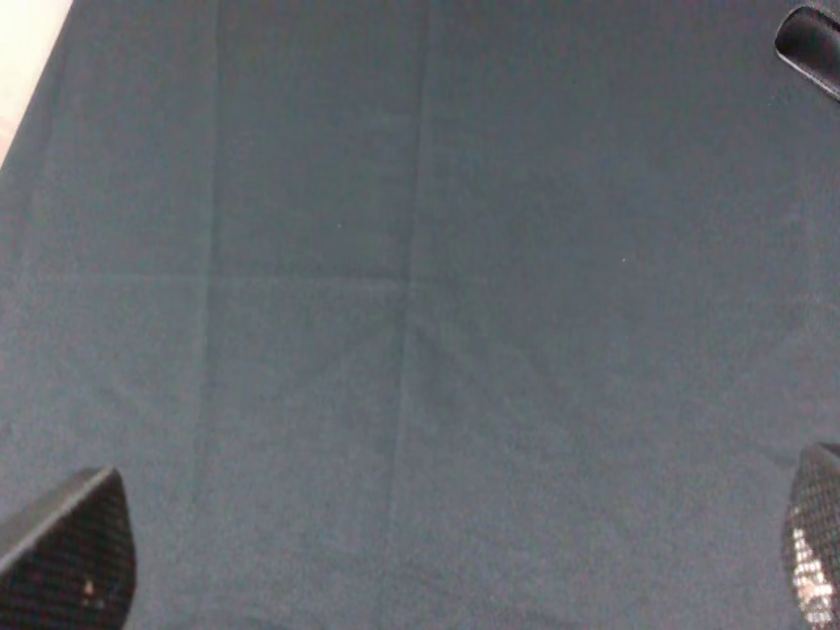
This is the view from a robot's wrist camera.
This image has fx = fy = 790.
Prompt: Aligning with the case at pixel (814,45). Lateral correction? Vertical correction?
A. 218 millimetres to the right, then 41 millimetres up
B. 218 millimetres to the left, then 41 millimetres up
C. 218 millimetres to the right, then 41 millimetres down
D. 218 millimetres to the left, then 41 millimetres down
Response: A

